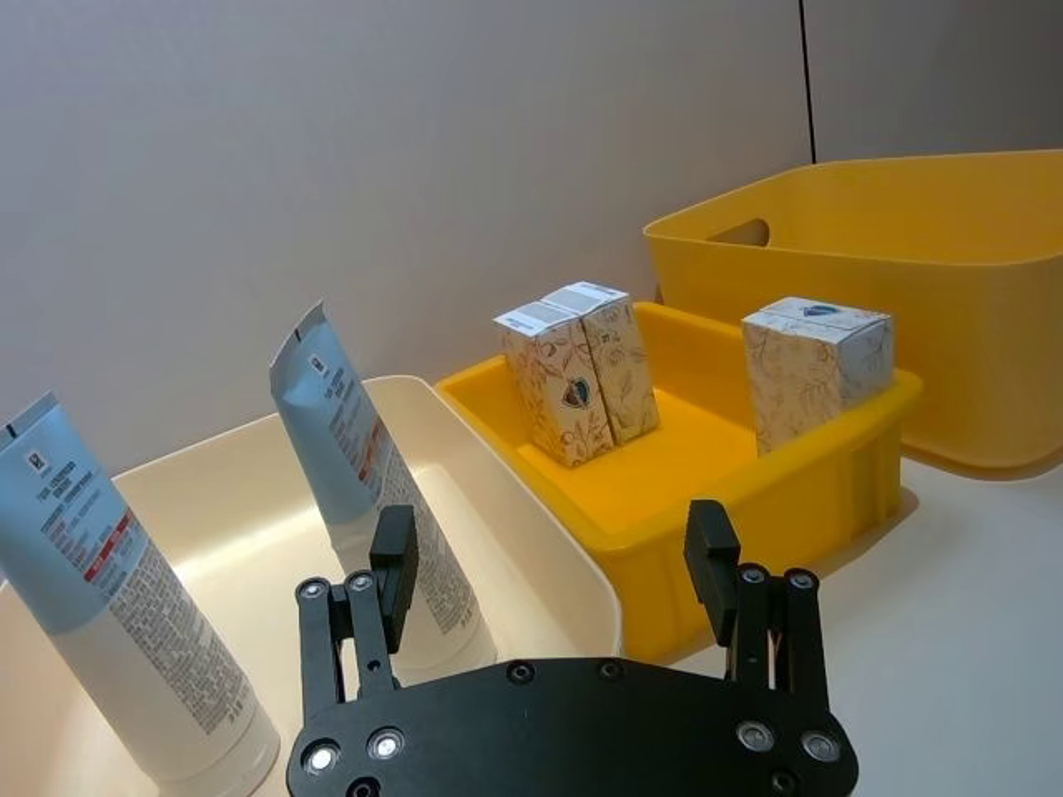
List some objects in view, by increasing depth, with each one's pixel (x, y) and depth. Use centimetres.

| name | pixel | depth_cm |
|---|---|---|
| blue and white tube | [73, 552] | 22.2 |
| blue and white tube | [351, 462] | 23.4 |
| small yellow bin | [803, 502] | 28.3 |
| floral cardboard box | [808, 362] | 29.7 |
| floral cardboard box | [545, 347] | 39.9 |
| floral cardboard box | [610, 326] | 41.0 |
| white plastic bin | [235, 513] | 45.7 |
| small yellow bin | [965, 253] | 48.1 |

